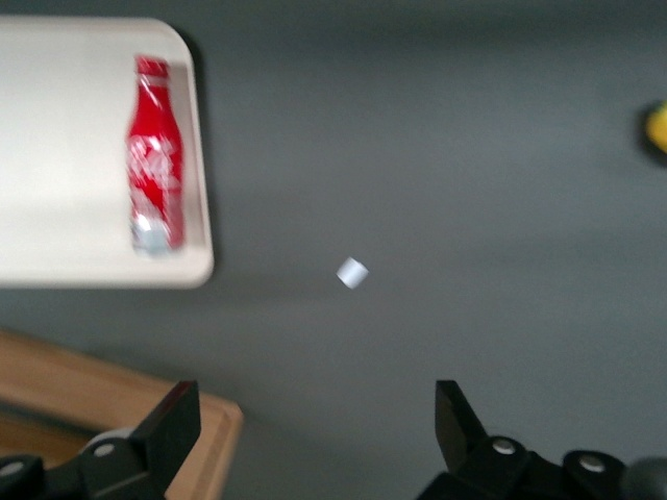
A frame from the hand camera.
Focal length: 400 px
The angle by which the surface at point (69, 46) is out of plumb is 89°.
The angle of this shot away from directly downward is 19°.
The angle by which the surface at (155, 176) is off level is 23°.
